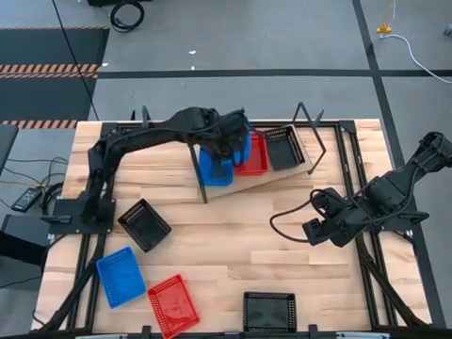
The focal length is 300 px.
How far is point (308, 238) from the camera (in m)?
0.697
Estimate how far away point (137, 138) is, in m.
0.673
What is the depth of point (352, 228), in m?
0.588
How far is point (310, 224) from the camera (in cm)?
69.3
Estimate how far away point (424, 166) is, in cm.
62.1
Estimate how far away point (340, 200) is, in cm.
72.7
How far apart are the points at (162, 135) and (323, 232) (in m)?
0.432
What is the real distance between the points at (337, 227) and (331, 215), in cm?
11.6
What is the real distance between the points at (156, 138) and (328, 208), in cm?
43.2
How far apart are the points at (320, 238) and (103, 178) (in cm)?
53.1
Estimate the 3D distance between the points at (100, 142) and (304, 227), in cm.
52.4
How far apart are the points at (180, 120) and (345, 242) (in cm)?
43.6
